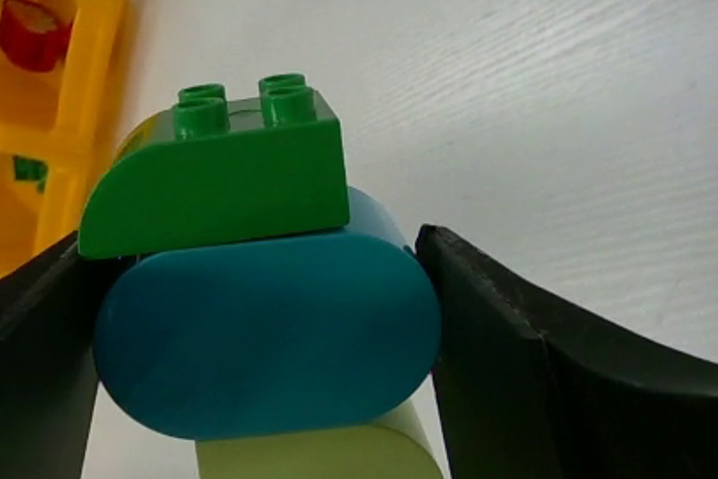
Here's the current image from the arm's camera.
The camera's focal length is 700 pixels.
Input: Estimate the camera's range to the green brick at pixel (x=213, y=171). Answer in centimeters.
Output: 11.7cm
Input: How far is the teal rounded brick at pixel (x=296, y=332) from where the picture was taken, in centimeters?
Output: 12.2cm
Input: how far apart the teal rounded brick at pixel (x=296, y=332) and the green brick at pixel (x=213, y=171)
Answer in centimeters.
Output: 3.2cm
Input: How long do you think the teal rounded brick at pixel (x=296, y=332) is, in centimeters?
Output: 6.0cm
